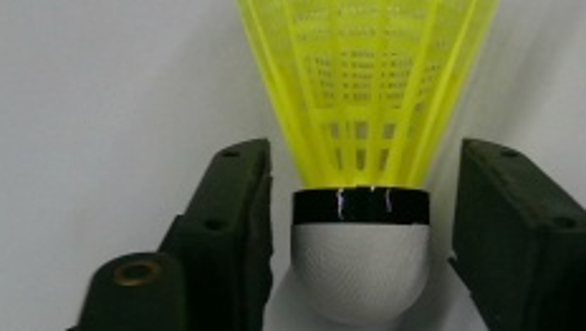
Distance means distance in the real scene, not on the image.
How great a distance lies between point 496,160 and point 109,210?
8.9 cm

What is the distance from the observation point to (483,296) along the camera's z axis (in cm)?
8.7

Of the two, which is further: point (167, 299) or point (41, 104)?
point (41, 104)

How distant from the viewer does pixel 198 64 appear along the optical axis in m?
0.146

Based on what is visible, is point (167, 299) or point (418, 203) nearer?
point (167, 299)

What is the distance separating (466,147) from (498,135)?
3.1 cm

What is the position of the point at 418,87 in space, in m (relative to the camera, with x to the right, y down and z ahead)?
(0.020, -0.012, 0.085)

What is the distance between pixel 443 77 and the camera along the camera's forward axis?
86 mm

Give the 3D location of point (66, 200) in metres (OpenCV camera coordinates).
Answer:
(-0.054, 0.009, 0.136)

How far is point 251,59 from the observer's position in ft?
0.470

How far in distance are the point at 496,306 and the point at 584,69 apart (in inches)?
2.81

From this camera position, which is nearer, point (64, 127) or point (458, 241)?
point (458, 241)

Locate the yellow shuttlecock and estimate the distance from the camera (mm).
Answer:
[367,82], 84 mm

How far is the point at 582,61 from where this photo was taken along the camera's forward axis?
4.93 inches

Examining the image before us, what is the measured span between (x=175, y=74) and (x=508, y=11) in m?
0.086

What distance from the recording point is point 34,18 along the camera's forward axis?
0.164 meters

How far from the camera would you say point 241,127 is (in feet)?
0.444

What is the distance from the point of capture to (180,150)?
13.6cm
